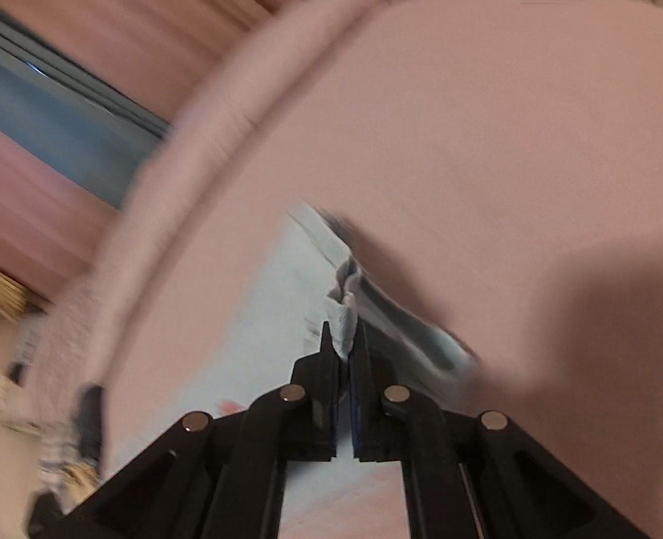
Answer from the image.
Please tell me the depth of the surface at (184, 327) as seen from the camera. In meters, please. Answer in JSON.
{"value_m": 0.357}
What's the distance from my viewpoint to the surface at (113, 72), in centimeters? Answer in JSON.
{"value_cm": 81.0}
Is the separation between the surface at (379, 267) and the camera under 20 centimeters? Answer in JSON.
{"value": true}
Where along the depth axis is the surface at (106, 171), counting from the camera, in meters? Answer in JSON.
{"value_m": 1.042}
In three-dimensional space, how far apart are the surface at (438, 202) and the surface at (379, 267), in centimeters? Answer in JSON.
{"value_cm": 4.8}
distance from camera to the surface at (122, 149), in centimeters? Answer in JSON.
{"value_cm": 101.5}
